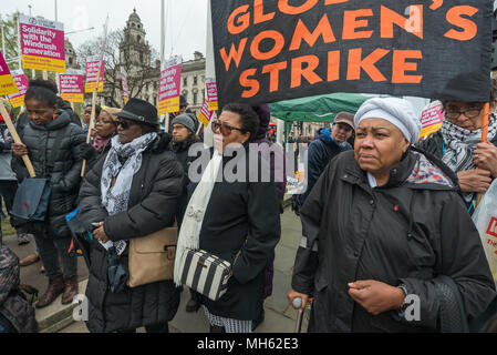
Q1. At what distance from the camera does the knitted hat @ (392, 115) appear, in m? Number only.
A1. 1.21

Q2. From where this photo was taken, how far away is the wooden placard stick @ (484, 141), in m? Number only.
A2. 1.36

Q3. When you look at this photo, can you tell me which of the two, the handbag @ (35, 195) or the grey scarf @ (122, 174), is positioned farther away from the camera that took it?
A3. handbag

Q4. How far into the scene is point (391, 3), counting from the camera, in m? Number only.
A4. 1.31

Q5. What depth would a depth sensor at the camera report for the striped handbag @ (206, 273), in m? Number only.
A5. 1.53

